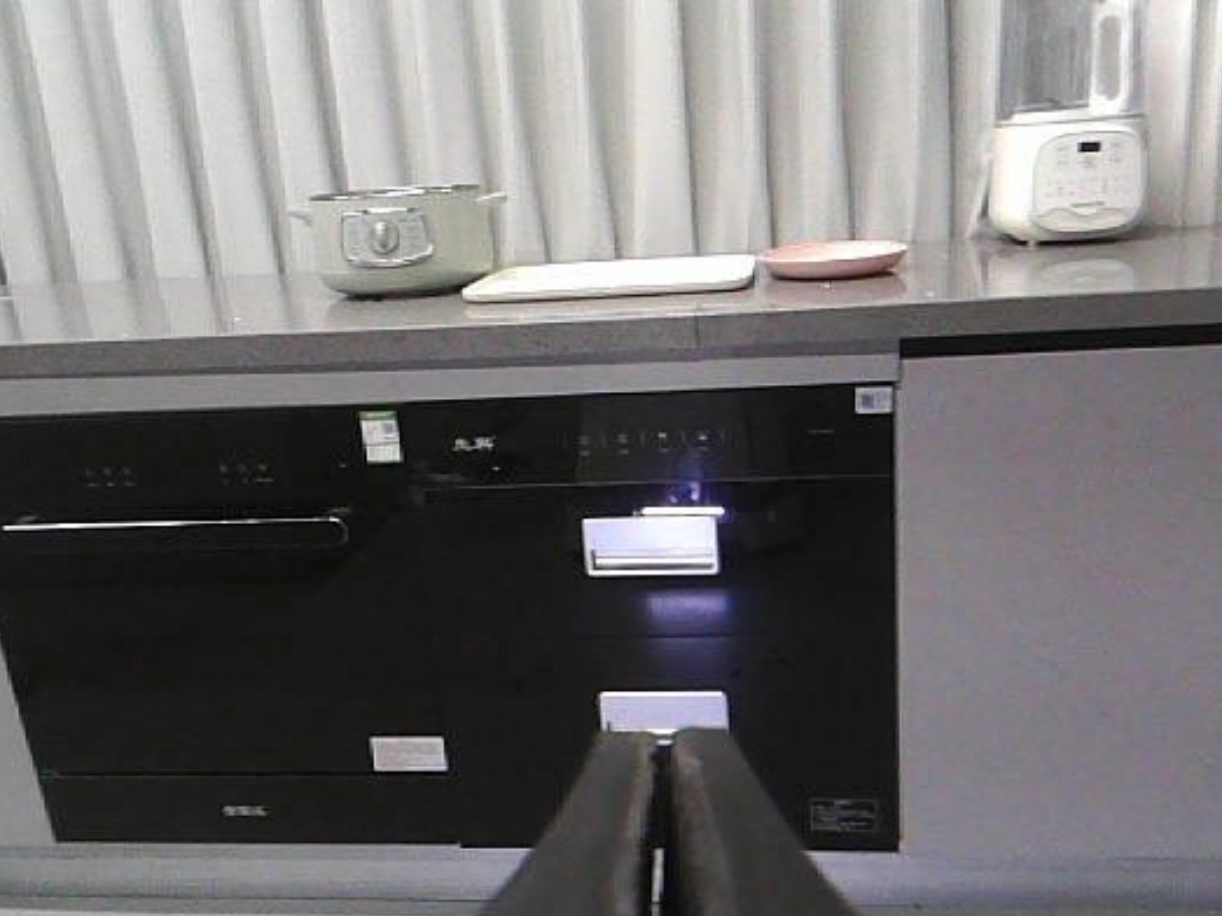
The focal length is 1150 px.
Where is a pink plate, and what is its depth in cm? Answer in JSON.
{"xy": [818, 258], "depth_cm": 161.0}
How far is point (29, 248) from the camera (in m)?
2.040
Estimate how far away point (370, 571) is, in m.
1.468
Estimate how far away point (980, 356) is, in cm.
128.8
